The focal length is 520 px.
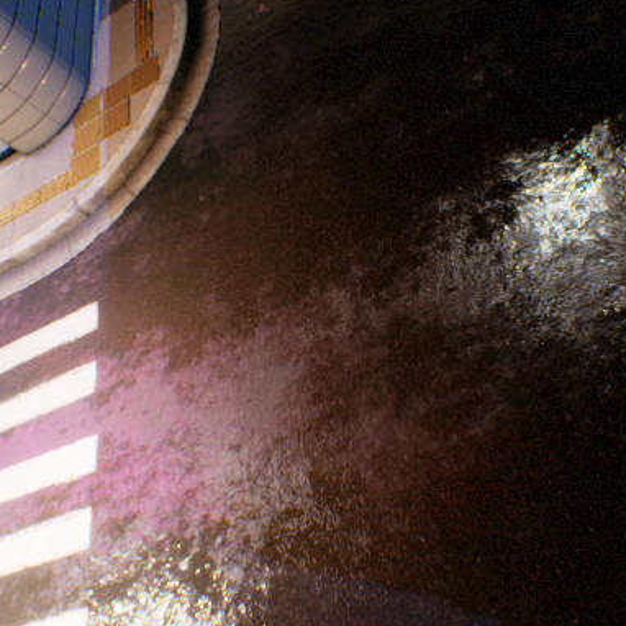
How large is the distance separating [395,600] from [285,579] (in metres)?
0.85

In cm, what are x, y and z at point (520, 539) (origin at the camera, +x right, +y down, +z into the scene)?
(131, 141, 329)

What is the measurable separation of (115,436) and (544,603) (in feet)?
12.9

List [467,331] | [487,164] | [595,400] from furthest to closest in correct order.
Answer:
[487,164] → [467,331] → [595,400]

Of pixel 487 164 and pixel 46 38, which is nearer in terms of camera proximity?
pixel 487 164

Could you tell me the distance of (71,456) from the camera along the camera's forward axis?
5484 millimetres

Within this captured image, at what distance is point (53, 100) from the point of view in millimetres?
7108

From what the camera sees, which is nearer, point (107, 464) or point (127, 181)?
point (107, 464)

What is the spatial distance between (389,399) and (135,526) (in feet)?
8.33

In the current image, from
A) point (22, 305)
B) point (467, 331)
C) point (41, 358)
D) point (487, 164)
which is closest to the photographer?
point (467, 331)

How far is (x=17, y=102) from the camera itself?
6878 millimetres

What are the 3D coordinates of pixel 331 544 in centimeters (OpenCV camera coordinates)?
(16, 165, 389)

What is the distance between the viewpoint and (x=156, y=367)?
5.33 meters

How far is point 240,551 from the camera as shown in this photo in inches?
167

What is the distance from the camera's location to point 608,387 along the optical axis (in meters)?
3.29

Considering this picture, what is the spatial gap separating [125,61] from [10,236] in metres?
2.84

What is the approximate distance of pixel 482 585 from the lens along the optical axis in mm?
3320

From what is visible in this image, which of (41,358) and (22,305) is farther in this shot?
(22,305)

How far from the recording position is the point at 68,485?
17.6ft

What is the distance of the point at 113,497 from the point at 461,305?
3.56 metres

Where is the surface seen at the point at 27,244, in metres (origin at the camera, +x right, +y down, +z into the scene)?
(-3.55, -0.88, 6.84)

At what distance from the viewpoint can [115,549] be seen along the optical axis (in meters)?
4.83

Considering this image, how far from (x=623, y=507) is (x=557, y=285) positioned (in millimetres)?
1471
